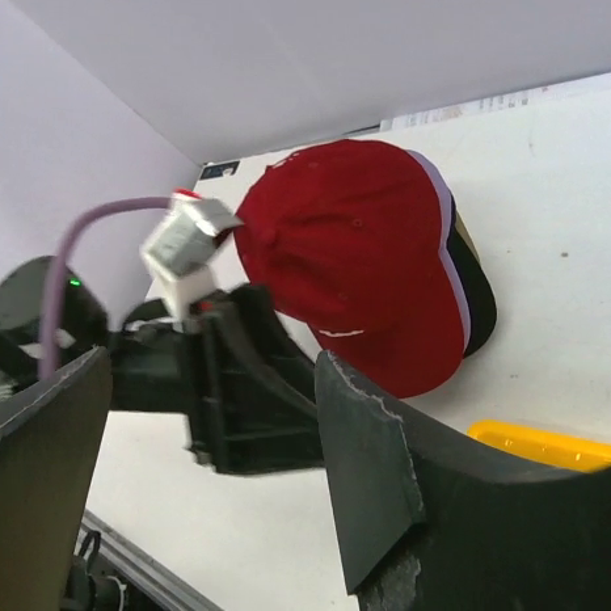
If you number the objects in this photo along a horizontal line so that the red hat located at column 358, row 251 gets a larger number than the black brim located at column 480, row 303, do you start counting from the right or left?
right
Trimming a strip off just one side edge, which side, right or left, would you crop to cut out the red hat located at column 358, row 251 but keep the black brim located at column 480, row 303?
left
